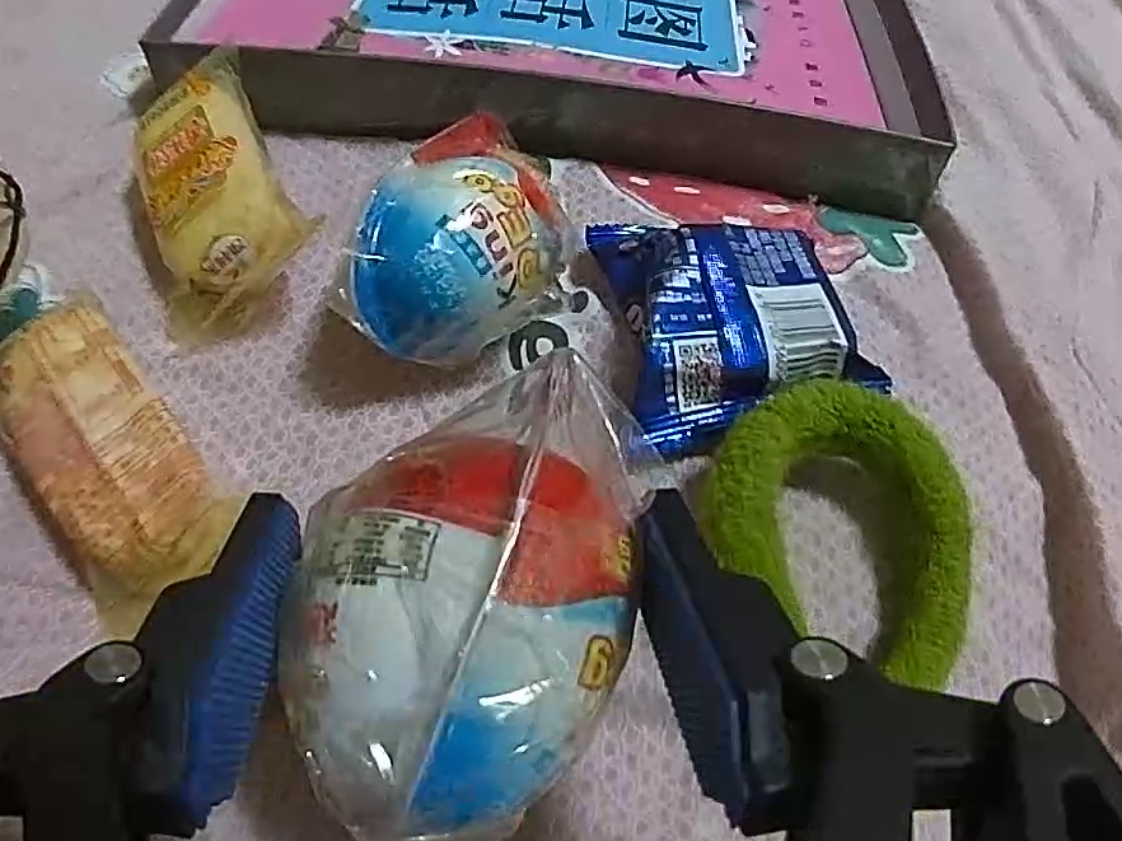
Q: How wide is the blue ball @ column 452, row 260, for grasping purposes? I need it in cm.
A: approx. 6.4 centimetres
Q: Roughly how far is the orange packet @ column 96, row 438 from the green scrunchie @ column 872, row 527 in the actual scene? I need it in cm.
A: approx. 18.8 centimetres
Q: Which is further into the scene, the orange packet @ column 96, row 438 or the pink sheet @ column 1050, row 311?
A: the pink sheet
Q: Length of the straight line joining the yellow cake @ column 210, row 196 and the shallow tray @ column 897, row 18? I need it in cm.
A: approx. 29.8 centimetres
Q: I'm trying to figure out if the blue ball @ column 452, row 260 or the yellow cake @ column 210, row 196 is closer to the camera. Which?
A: the blue ball
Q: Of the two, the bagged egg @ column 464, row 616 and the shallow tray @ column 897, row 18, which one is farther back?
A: the shallow tray
